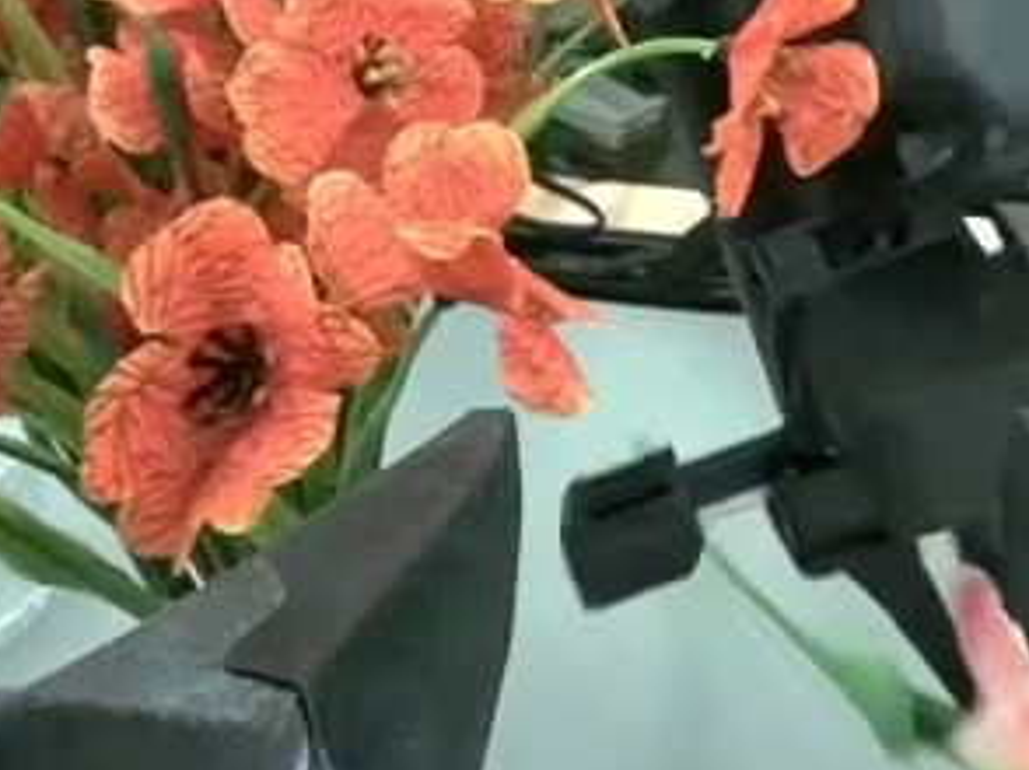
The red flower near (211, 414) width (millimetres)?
It measures about 31 millimetres.
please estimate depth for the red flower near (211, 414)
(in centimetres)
12.3 centimetres or so.
